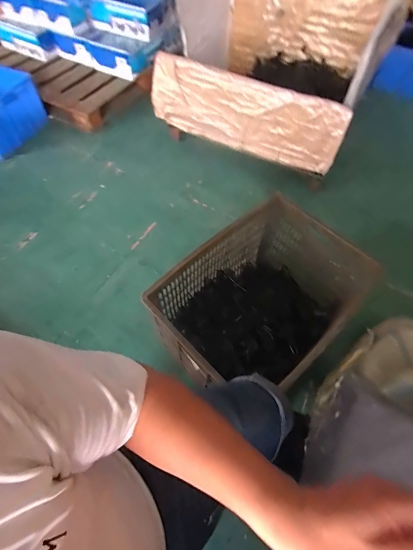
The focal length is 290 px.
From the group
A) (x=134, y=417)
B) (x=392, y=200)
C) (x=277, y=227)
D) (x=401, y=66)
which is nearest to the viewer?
(x=134, y=417)

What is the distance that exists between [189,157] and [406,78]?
164.5 cm

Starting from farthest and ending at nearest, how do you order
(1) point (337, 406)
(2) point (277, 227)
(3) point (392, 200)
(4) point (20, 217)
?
(3) point (392, 200) → (4) point (20, 217) → (2) point (277, 227) → (1) point (337, 406)

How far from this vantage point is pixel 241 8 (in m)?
1.69

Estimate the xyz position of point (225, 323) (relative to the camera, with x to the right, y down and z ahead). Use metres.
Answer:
(0.068, 0.170, 1.018)

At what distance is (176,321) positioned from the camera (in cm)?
111.9

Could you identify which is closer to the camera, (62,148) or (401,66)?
(62,148)

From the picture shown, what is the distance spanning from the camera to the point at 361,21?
61.04 inches

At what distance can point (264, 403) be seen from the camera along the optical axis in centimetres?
58.2

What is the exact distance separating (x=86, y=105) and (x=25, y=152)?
0.52 m

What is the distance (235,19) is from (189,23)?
58.5cm

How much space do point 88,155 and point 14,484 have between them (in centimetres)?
191.3

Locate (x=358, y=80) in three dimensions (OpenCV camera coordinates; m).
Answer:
(0.636, -0.811, 1.217)

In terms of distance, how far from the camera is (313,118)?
4.292 feet

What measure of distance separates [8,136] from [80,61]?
0.73 meters

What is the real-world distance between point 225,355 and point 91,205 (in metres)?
1.54

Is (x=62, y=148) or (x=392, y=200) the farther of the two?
(x=392, y=200)

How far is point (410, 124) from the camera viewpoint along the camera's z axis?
2.22m

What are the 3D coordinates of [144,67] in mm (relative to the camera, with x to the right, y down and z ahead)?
(-400, -1339, 1877)

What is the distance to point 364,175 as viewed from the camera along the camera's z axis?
2520 millimetres

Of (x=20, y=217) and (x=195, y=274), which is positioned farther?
(x=20, y=217)

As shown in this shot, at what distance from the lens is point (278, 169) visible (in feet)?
6.99

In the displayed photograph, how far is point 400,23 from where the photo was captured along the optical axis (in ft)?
5.54
